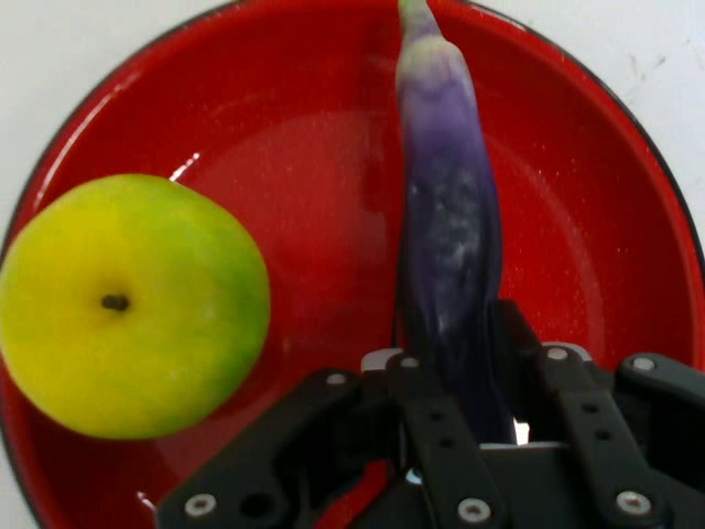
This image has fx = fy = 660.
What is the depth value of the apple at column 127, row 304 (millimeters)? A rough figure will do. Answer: 192mm.
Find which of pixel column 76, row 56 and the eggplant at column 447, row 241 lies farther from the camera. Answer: Pixel column 76, row 56.
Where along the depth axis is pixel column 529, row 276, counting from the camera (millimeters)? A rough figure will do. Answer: 257mm.
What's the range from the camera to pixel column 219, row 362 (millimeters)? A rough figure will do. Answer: 198mm.
